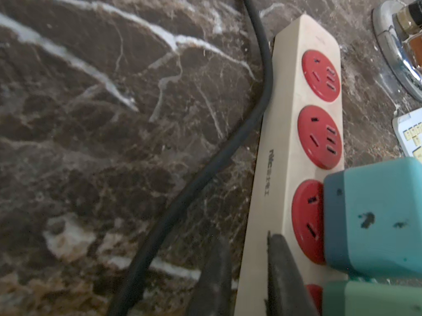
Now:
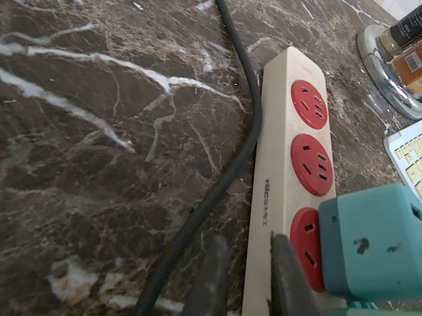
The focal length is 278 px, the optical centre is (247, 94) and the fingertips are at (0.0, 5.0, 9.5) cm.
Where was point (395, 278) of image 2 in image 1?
[400, 254]
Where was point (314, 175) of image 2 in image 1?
[321, 147]
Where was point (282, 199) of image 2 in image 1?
[286, 170]
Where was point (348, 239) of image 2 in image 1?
[352, 213]
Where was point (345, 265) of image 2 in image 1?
[348, 239]
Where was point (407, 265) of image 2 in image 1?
[415, 242]
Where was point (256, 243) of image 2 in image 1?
[257, 212]
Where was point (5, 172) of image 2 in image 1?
out of view
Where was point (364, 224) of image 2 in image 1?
[372, 198]
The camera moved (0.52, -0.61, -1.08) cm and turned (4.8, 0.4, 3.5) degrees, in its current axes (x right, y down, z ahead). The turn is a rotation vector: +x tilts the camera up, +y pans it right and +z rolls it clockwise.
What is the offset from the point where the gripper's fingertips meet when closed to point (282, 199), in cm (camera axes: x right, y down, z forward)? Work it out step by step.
In image 1: (286, 170)
Lens distortion: small, but non-square pixels can throw off triangulation
Depth ≈ 14.6 cm
Right of the camera ≈ 1.9 cm
Down from the camera ≈ 5.2 cm
Offset = (right, down, depth) - fingertips = (1.9, 5.2, 14.6) - (0.0, 5.0, 9.5) = (1.9, 0.2, 5.1) cm
Is that point where the fingertips would close? no
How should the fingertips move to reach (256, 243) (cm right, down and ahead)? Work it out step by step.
In image 1: (257, 212)
Lens distortion: small
With the camera's turn undone = (257, 212) rotated by (-4.8, -0.4, -3.5) degrees = (264, 240)
Shift in x = 264 - 256 = 8 px, too small to triangulate
Depth ≈ 14.6 cm
Right of the camera ≈ 0.5 cm
Down from the camera ≈ 7.4 cm
Offset = (right, down, depth) - fingertips = (0.5, 7.4, 14.6) - (0.0, 5.0, 9.5) = (0.5, 2.4, 5.1) cm
Is that point where the fingertips would close? no
